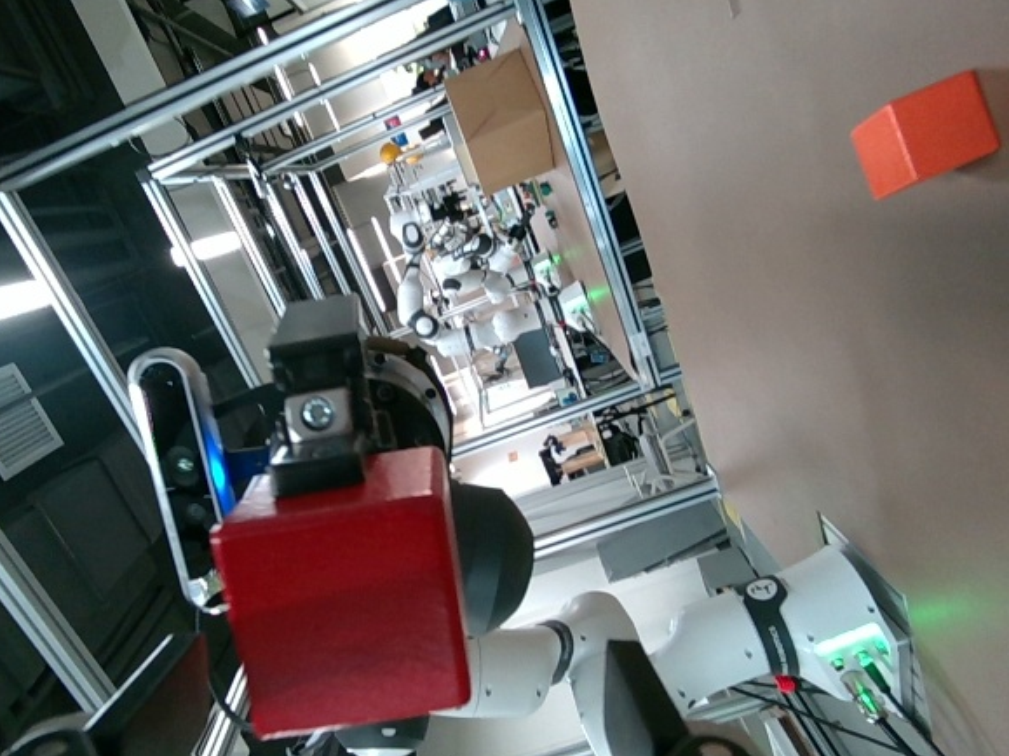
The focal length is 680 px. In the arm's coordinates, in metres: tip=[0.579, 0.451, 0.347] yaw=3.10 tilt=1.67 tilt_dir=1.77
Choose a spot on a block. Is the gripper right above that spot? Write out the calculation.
Block: pixel (338, 589)
Going straight down, the gripper lands at: (411, 652)
Gap right in the picture ≈ -0.023 m
Gap up in the picture ≈ -0.002 m
Picture right, in the arm's axes = (cos(yaw), sin(yaw)) = (cos(3.10), sin(3.10)) = (-0.999, 0.042)
Picture up, in the arm's axes = (-sin(yaw), cos(yaw)) = (-0.042, -0.999)
Move = gap right * picture right + gap up * picture up = -0.023 * (-0.999, 0.042) + (-0.002) * (-0.042, -0.999) = (0.023, 0.001) m
Goal = tip + move = (0.579, 0.451) + (0.023, 0.001) = (0.602, 0.452) m
Length of the move = sqrt(0.023^2 + 0.001^2) = 0.023 m
Lined up (within 0.02 m)? 0.023 >= 0.02, so no
